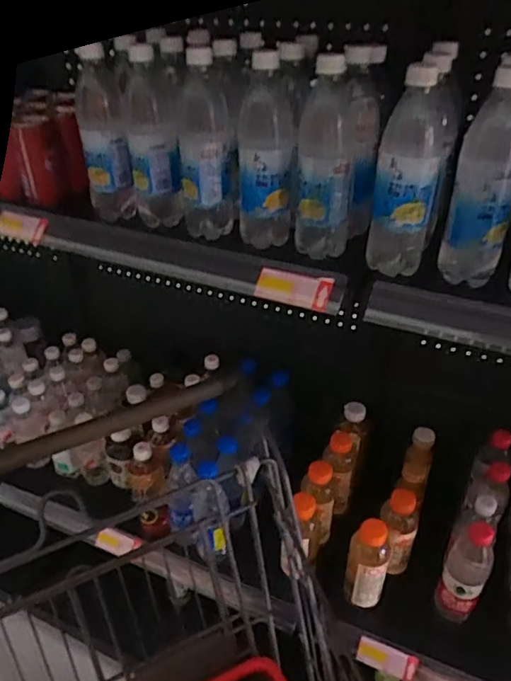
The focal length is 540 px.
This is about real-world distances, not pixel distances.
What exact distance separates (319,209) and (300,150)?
7.1 cm

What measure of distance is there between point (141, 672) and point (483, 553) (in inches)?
21.01

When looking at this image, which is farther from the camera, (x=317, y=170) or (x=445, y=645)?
(x=445, y=645)

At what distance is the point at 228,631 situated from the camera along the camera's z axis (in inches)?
25.55

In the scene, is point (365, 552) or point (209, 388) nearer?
point (209, 388)

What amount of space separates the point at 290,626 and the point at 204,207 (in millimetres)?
690

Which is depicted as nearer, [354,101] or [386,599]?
[354,101]

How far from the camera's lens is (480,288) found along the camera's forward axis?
62.6 centimetres

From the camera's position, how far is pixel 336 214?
65.3cm

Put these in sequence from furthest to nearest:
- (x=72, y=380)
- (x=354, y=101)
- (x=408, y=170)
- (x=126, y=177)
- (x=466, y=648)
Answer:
(x=72, y=380)
(x=466, y=648)
(x=126, y=177)
(x=354, y=101)
(x=408, y=170)

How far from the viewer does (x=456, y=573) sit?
2.752 ft

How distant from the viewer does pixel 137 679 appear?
2.034 ft

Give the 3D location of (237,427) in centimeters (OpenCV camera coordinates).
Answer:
(-3.1, 14.9, 92.9)

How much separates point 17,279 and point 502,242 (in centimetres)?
103.2

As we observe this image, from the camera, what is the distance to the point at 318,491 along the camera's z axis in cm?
92.3

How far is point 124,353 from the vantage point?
4.017 ft

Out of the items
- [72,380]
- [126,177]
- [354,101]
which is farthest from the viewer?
[72,380]

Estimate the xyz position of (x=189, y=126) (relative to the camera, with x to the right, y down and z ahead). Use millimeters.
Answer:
(-81, -262, 663)

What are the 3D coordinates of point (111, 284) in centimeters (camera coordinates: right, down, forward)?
(-29.3, -11.3, 110.2)

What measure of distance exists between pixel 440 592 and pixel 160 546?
1.609ft

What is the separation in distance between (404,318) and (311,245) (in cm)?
16.1

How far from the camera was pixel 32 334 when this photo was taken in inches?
48.67

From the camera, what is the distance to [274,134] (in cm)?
66.3
